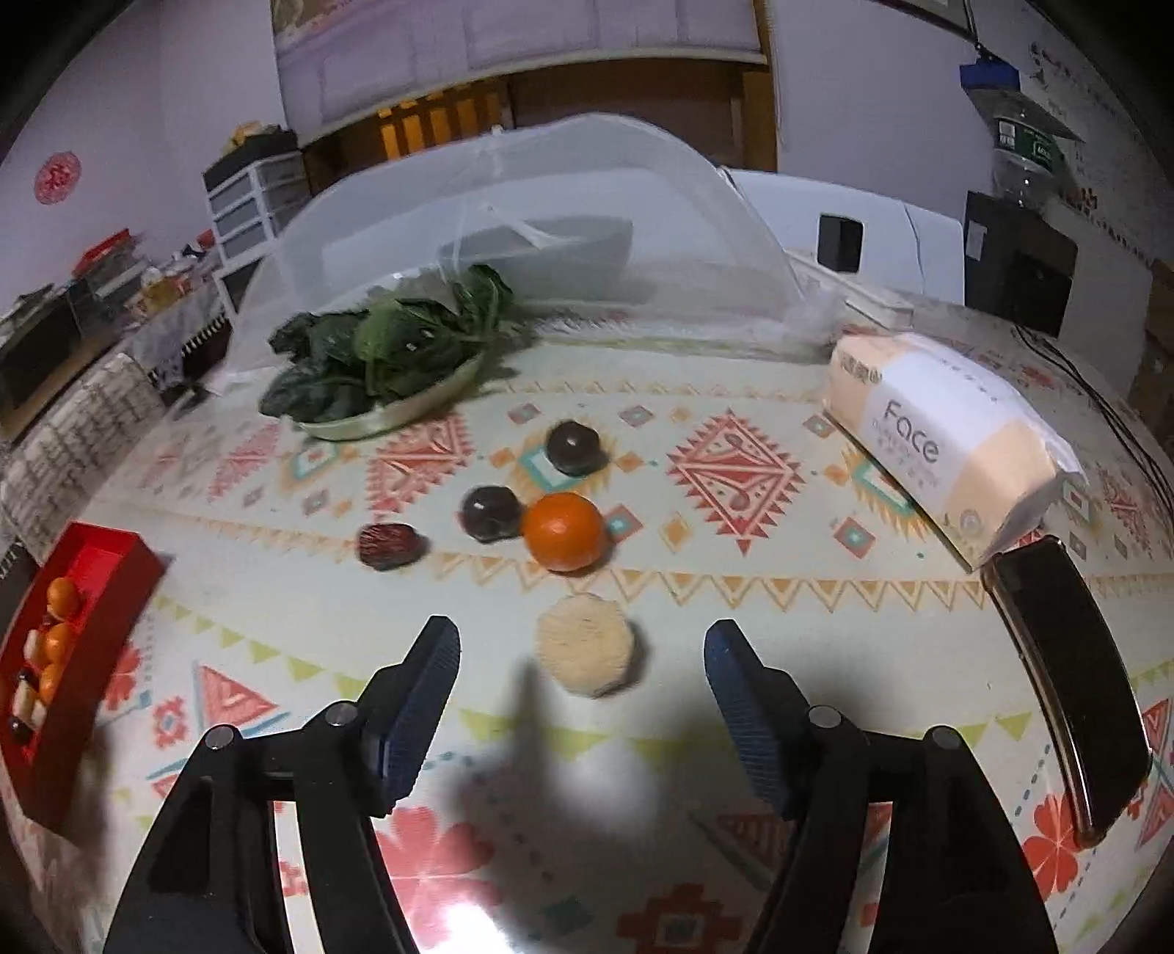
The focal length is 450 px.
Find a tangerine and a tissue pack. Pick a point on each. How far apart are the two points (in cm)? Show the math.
Tangerine: at (564, 531), depth ≈ 17.3 cm
Tissue pack: at (952, 432), depth ≈ 15.0 cm
Offset in the image plane ≈ 17.9 cm
Depth offset = 17.3 - 15.0 = 2.3 cm
Distance = √(offset in the image plane² + depth offset²) = √(17.9² + 2.3²) = 18.0 cm
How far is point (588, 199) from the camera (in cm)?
33.7
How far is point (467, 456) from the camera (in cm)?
25.6
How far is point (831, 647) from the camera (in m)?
0.147
